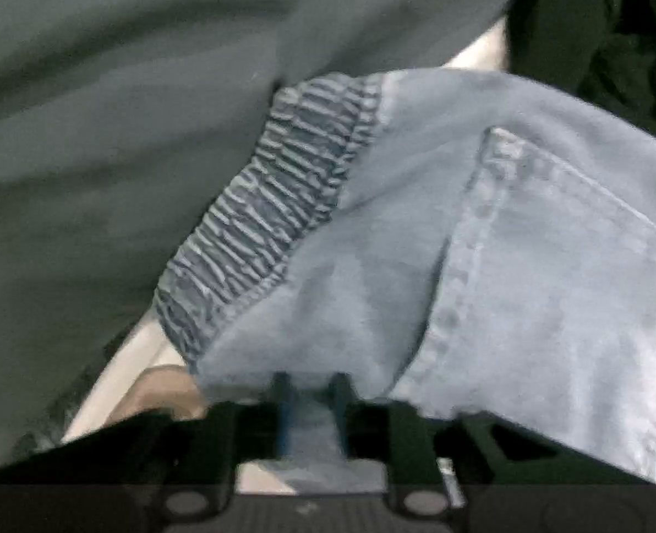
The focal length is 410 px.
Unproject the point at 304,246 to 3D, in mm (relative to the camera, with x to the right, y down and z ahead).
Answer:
(-10, -8, 165)

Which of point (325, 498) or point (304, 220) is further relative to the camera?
point (304, 220)

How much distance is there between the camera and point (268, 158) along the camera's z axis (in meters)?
0.168

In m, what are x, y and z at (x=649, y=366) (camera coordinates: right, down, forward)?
(0.165, 0.049, 0.155)

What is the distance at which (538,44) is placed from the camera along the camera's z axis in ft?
0.721

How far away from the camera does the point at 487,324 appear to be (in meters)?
0.157

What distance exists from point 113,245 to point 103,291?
0.083 ft

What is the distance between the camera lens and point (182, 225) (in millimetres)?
166

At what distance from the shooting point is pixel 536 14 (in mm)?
208

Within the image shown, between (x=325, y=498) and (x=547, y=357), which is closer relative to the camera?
(x=325, y=498)

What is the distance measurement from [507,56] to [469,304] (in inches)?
8.10

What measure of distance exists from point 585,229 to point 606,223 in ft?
0.046

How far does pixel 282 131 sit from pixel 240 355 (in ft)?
0.306

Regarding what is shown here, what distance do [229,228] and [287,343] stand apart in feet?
0.174

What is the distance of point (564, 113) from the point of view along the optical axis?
5.87 inches

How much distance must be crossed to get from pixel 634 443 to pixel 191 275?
0.226m

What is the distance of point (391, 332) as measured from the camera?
0.515 ft

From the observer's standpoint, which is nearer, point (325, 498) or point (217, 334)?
point (325, 498)

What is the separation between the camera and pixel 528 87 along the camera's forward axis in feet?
0.487

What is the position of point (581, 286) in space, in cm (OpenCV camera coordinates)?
(11.6, 0.8, 16.1)

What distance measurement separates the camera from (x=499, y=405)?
0.157m
